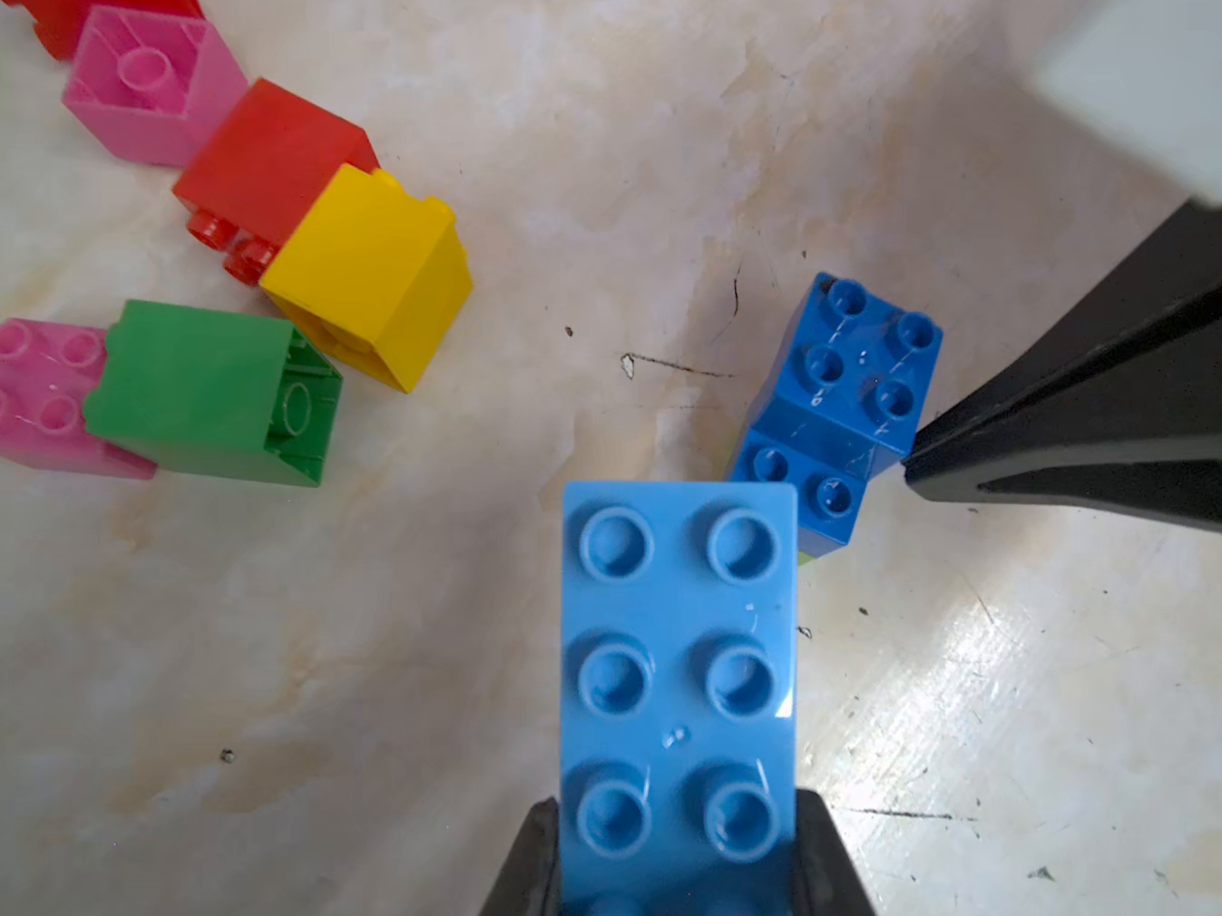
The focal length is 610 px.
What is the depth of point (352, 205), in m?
0.156
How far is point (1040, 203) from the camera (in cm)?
22.2
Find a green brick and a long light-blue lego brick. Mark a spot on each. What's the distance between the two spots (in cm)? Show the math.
Green brick: pixel (214, 394), depth ≈ 14.2 cm
Long light-blue lego brick: pixel (680, 560), depth ≈ 8.1 cm
Gap in the image plane ≈ 11.1 cm
Depth gap = 14.2 - 8.1 = 6.1 cm
Distance = √(gap in the image plane² + depth gap²) = √(11.1² + 6.1²) = 12.7 cm
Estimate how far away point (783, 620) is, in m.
0.081
